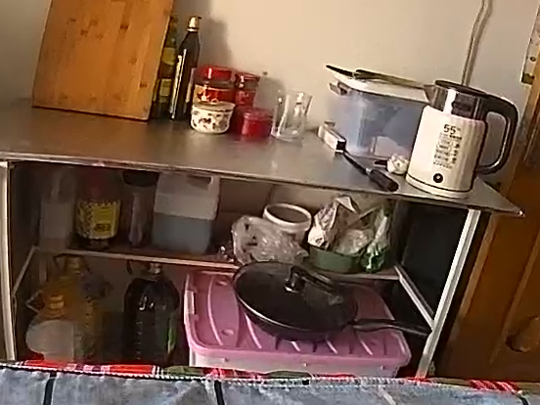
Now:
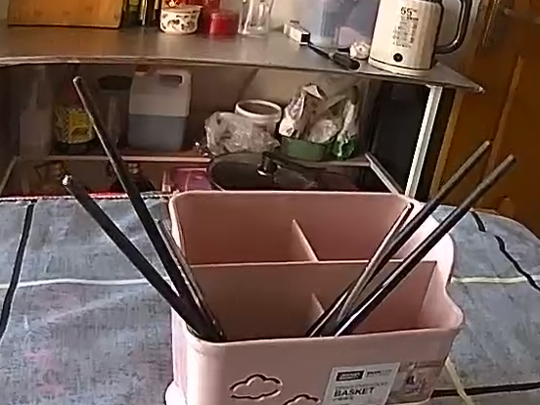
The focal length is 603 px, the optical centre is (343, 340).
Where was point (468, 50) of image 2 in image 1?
[509, 169]
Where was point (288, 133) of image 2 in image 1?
[317, 243]
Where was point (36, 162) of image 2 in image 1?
[55, 253]
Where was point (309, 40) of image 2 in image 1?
[345, 148]
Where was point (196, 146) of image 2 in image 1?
[221, 250]
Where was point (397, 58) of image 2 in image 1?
[437, 178]
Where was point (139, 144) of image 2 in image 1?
[163, 243]
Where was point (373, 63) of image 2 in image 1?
[411, 182]
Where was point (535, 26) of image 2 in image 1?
out of view
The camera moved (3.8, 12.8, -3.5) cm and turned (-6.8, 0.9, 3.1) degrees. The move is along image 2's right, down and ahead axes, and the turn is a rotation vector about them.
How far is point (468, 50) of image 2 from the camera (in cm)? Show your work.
Same point in image 1: (509, 169)
Lens distortion: too large to triangulate
Estimated depth ≈ 137.4 cm
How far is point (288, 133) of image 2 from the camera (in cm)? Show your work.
Same point in image 1: (317, 243)
Lens distortion: too large to triangulate
Estimated depth ≈ 155.9 cm
